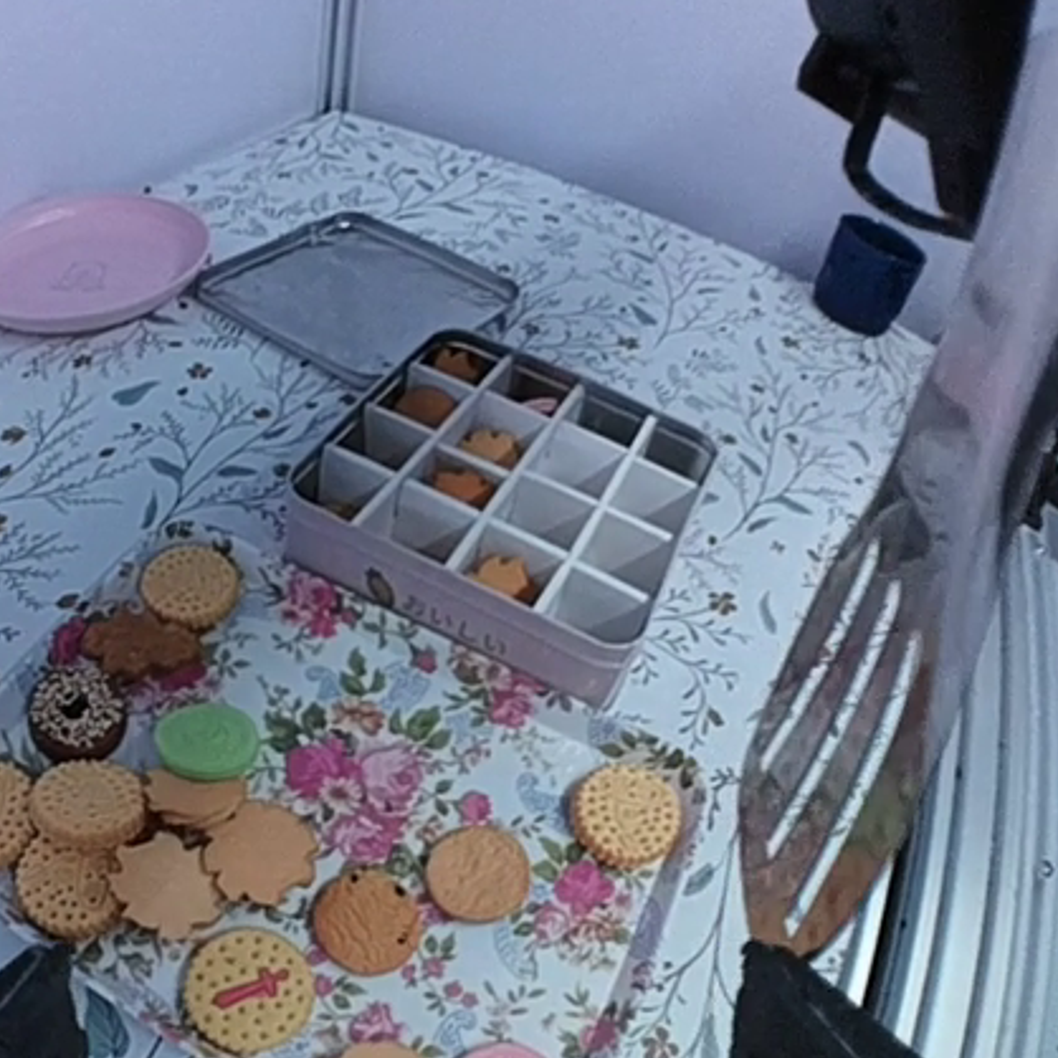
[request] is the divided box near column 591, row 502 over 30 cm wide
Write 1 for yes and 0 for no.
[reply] 0
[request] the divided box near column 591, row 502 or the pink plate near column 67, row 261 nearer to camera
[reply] the divided box
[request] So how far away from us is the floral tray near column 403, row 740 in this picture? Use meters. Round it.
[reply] About 0.37 m.
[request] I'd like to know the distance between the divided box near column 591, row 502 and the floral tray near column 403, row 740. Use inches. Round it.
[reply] My estimate is 6 in.
